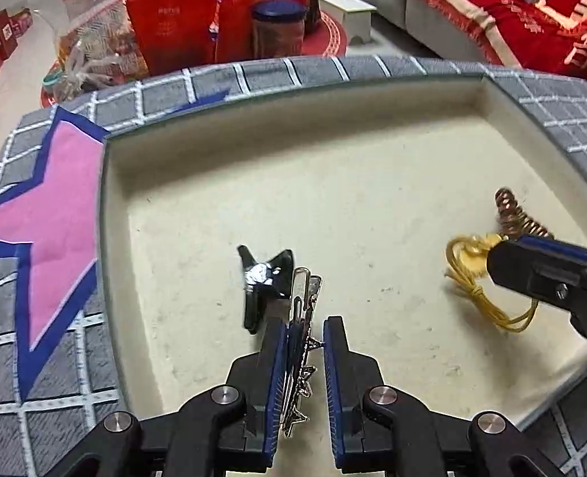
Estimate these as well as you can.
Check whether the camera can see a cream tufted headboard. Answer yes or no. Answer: no
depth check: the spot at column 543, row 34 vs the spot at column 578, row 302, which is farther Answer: spot at column 543, row 34
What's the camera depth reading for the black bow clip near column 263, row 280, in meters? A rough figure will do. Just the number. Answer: 0.14
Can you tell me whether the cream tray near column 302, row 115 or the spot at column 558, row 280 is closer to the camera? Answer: spot at column 558, row 280
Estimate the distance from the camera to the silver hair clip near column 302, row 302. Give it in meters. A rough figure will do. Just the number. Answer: 0.14
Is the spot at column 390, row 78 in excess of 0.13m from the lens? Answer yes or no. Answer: yes
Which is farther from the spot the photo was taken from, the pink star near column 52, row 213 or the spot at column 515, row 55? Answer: spot at column 515, row 55
